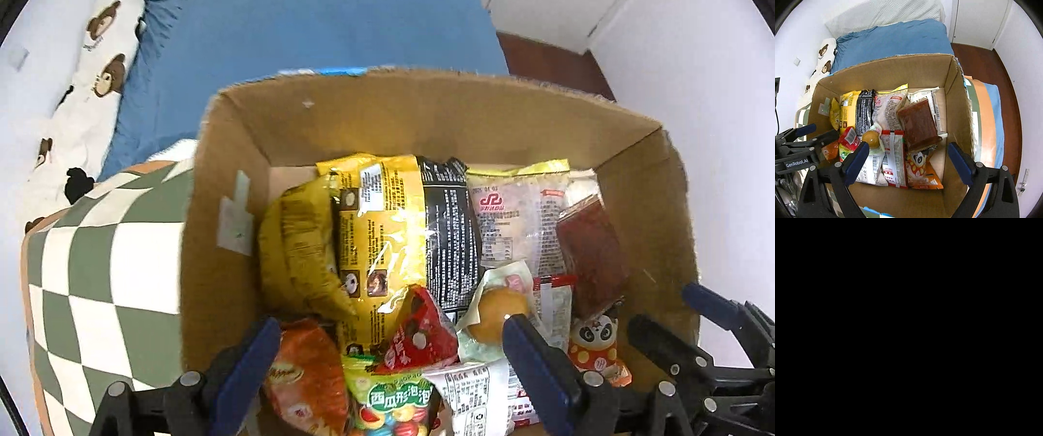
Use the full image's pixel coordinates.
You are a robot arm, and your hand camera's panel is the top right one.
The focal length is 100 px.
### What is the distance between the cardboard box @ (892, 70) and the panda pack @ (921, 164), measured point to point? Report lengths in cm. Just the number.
17.9

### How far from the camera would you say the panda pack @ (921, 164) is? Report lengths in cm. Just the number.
16.5

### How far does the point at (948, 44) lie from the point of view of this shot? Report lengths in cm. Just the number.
73.2

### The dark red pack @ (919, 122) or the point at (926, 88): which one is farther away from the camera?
point at (926, 88)

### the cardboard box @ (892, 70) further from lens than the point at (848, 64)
No

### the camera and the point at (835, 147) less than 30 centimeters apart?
Yes

